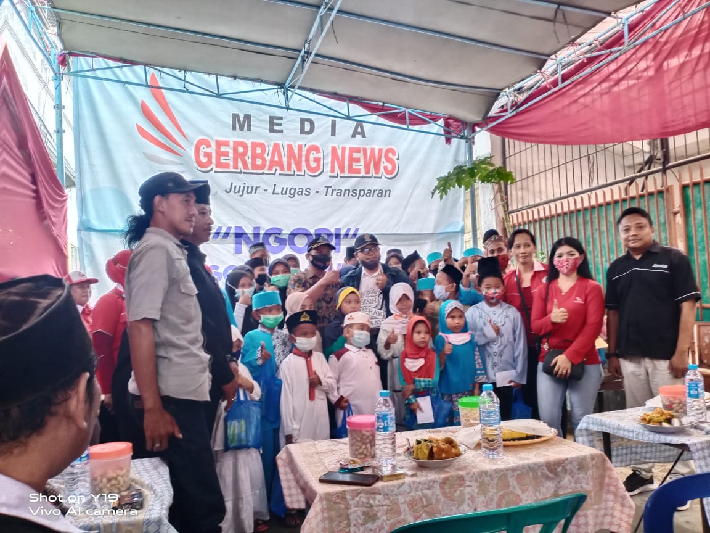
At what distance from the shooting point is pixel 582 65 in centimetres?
523

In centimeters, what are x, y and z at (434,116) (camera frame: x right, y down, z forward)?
(107, -201, 697)

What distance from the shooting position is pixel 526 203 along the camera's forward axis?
8.94 meters

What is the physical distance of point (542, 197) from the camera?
856 cm

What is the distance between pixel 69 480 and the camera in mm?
1854

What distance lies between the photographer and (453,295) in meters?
4.54

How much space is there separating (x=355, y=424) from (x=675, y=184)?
18.5 ft

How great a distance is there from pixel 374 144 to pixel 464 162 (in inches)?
52.0

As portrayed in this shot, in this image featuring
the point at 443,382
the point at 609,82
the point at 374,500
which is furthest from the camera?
the point at 609,82

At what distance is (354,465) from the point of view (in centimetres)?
199

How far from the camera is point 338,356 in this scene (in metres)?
3.65

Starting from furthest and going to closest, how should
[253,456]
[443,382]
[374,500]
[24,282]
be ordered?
[443,382] → [253,456] → [374,500] → [24,282]

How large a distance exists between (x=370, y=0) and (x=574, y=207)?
455 cm

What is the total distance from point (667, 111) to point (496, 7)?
5.62 ft

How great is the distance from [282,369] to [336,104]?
4562 mm

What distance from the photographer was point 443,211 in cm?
735

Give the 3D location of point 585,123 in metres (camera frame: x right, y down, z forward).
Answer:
(2.29, -1.42, 5.17)

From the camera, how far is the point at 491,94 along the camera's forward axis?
19.1 ft

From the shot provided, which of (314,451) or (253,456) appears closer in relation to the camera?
(314,451)

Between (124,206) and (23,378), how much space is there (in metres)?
5.81

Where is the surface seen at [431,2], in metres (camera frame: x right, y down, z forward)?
(0.63, -2.18, 4.27)

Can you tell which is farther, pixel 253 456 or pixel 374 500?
pixel 253 456

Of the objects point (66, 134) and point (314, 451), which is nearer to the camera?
point (314, 451)
